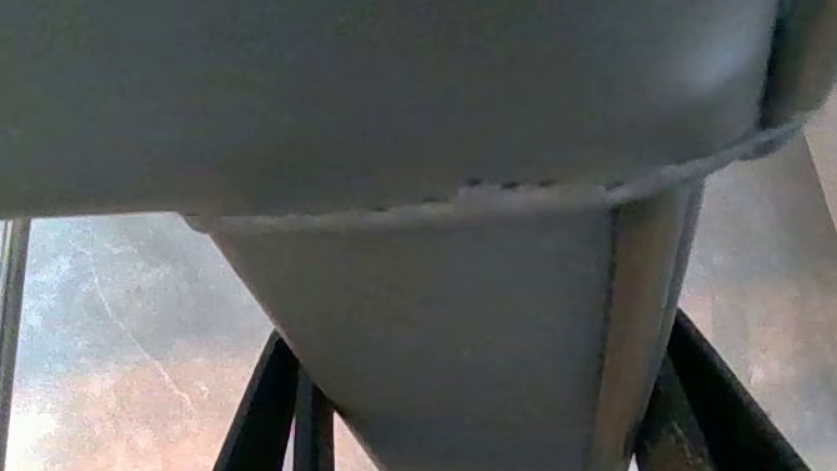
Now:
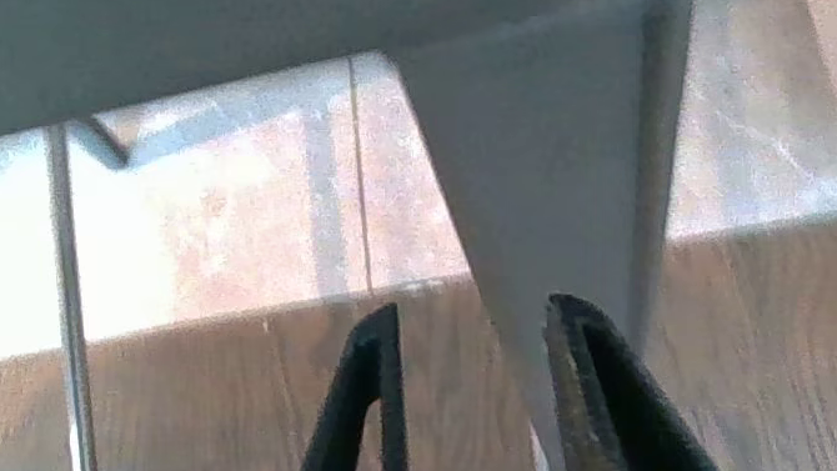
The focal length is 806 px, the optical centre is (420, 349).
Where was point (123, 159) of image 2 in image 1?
hidden
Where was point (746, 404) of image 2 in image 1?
out of view
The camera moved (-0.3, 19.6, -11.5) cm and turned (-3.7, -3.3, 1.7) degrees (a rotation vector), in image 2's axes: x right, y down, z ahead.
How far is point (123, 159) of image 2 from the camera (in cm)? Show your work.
Match in image 1: hidden, so can't triangulate
Estimated depth ~ 77.2 cm
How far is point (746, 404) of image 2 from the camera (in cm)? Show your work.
Match in image 1: out of view, so can't triangulate
Estimated depth ~ 58.7 cm
